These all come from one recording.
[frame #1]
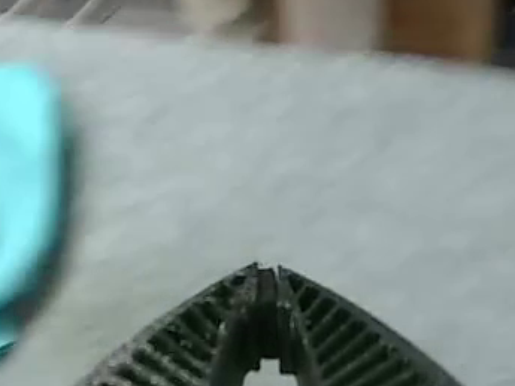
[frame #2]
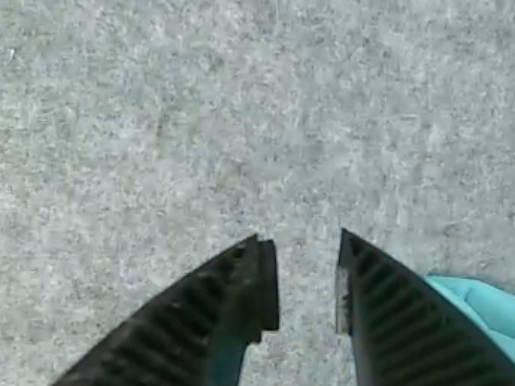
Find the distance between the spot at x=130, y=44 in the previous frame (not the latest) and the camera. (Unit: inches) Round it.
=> 25 inches.
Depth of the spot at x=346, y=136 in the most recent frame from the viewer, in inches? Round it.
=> 10 inches.
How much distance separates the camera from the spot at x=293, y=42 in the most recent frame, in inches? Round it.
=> 10 inches.
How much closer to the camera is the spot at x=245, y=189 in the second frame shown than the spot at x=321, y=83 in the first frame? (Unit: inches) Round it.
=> 10 inches.
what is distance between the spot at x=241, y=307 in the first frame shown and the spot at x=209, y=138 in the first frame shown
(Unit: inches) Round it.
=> 16 inches.
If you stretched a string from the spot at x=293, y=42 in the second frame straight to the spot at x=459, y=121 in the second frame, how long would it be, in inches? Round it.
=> 3 inches.
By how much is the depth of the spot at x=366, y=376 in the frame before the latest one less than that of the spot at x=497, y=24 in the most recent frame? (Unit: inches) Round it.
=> 6 inches.
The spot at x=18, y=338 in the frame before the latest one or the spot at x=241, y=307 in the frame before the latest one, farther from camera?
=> The spot at x=18, y=338 in the frame before the latest one.
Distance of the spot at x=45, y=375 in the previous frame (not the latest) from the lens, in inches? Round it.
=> 18 inches.
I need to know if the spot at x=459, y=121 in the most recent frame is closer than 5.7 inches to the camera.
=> No.
